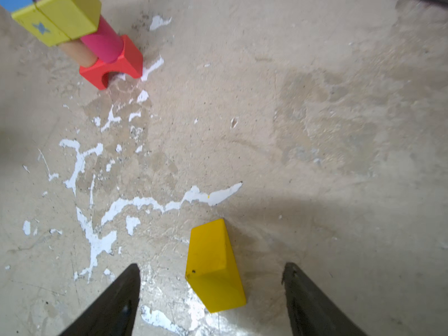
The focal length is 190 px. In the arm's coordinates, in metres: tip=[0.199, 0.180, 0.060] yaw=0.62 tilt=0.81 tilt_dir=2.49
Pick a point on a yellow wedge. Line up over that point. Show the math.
Yellow wedge: pixel (205, 246)
Where the gripper would land: (221, 264)
Offset right in the image ≈ -0.014 m
Offset up in the image ≈ 0.008 m
Image right, in the arm's axes = (cos(yaw), sin(yaw)) = (cos(0.62), sin(0.62)) = (0.814, 0.581)
Image up, in the arm's axes = (-sin(yaw), cos(yaw)) = (-0.581, 0.814)
Move = offset right × image right + offset up × image up = -0.014 × (0.814, 0.581) + 0.008 × (-0.581, 0.814) = (-0.016, -0.002) m
New position = tip + move = (0.199, 0.180) + (-0.016, -0.002) = (0.183, 0.178) m
Length of the move = √((-0.016)² + (-0.002)²) = 0.016 m
Lined up before moving (within 0.02 m)? 0.016 < 0.02, so yes
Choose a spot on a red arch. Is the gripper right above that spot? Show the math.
Red arch: pixel (117, 67)
Where the gripper would land: (221, 264)
Offset right in the image ≈ -0.112 m
Offset up in the image ≈ 0.177 m
Image right, in the arm's axes = (cos(yaw), sin(yaw)) = (cos(0.62), sin(0.62)) = (0.814, 0.581)
Image up, in the arm's axes = (-sin(yaw), cos(yaw)) = (-0.581, 0.814)
Move = offset right × image right + offset up × image up = -0.112 × (0.814, 0.581) + 0.177 × (-0.581, 0.814) = (-0.194, 0.079) m
New position = tip + move = (0.199, 0.180) + (-0.194, 0.079) = (0.005, 0.259) m
Length of the move = √((-0.194)² + 0.079²) = 0.209 m
Lined up (within 0.02 m)? 0.209 ≥ 0.02, so no
